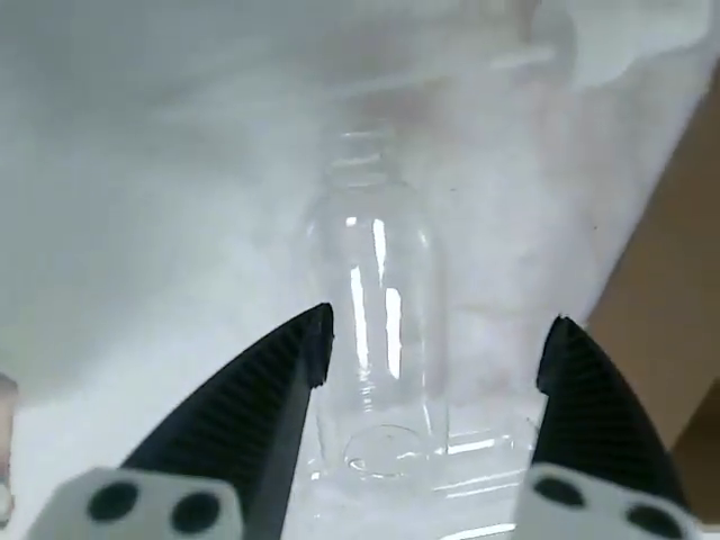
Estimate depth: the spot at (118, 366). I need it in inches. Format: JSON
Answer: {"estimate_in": 6.4}
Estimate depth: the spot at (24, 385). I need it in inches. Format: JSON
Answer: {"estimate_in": 6.3}
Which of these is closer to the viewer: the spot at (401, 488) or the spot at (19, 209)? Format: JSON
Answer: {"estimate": "spot at (19, 209)"}
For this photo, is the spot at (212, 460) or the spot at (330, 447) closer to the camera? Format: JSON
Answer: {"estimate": "spot at (212, 460)"}
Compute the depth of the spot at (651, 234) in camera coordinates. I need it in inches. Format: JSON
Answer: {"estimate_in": 6.9}
